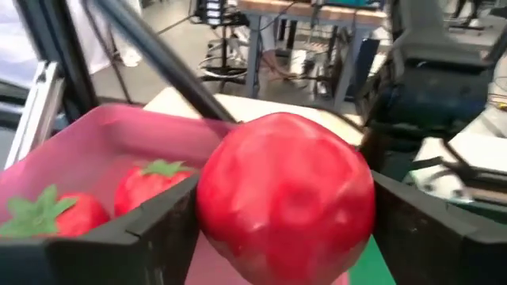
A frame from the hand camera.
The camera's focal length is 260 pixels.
Relative to my fingertips, how far to the side is the red basket at <96, 134>? Measure in cm. Tell me briefly. Answer: 17.8 centimeters left to line up with the red basket at <96, 134>.
How far off is the red strawberry at <285, 199> from the hand's fingertips? Measure in cm. Tell me briefly. Answer: Estimated at 3.6 centimeters.
Determine if the end effector, advanced 30 centimeters along its pointing direction, would still be short of the red basket at <96, 134>. Return a boolean. Answer: false
